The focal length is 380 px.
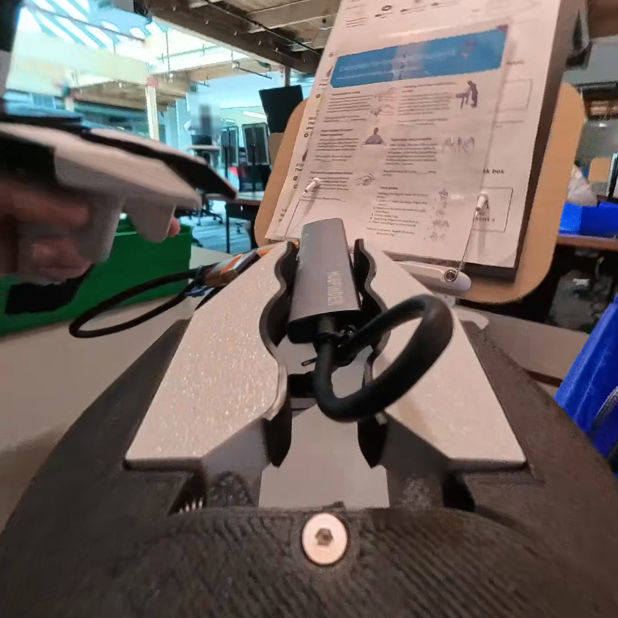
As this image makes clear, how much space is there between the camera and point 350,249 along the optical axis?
39.9cm

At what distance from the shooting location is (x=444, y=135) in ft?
1.255

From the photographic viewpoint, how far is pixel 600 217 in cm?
136.7

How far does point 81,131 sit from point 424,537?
0.837 ft

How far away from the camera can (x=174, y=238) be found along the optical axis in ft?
1.791

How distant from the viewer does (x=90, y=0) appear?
4.453m

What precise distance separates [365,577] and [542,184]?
15.09 inches

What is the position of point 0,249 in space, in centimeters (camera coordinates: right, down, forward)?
(-17.9, -3.8, 22.5)

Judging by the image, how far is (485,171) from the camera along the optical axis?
1.171 feet

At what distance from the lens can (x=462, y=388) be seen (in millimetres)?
76

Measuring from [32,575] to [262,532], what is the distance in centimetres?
3.0

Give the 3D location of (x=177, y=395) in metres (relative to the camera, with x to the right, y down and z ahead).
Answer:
(-0.025, 0.016, 0.077)

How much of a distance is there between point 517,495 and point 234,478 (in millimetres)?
44

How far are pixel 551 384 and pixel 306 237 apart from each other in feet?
1.092

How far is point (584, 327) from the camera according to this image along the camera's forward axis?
2.266 m

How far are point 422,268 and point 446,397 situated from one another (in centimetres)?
29.4

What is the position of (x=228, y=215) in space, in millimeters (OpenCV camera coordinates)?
(-519, -646, 2448)

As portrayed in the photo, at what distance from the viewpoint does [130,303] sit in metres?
0.540
